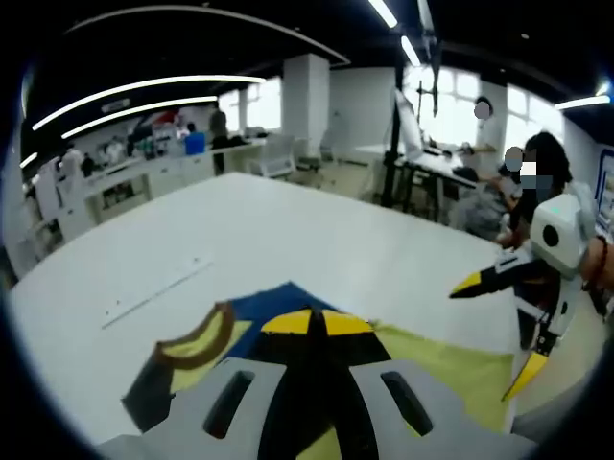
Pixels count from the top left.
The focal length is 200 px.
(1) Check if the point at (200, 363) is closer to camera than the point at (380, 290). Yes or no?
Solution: yes
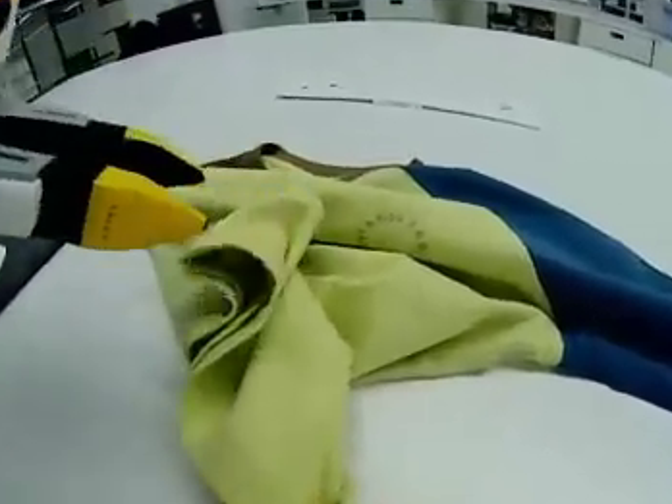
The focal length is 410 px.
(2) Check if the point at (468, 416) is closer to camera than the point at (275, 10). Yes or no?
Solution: yes
